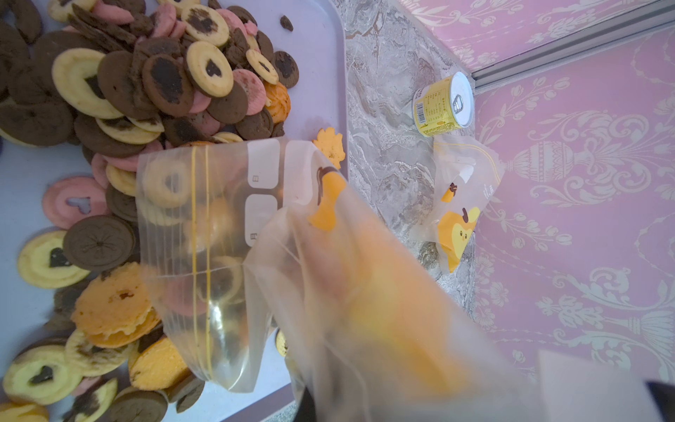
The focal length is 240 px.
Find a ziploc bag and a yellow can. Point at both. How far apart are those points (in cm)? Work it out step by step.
Ziploc bag: at (469, 169), depth ≈ 36.7 cm
Yellow can: at (441, 101), depth ≈ 34.0 cm
Gap in the image plane ≈ 10.3 cm
Depth gap = 36.7 − 34.0 = 2.7 cm
Total distance = √(gap in the image plane² + depth gap²) = √(10.3² + 2.7²) = 10.6 cm
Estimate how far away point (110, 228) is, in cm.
14.0
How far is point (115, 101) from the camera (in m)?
0.120
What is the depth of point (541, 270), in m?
0.498
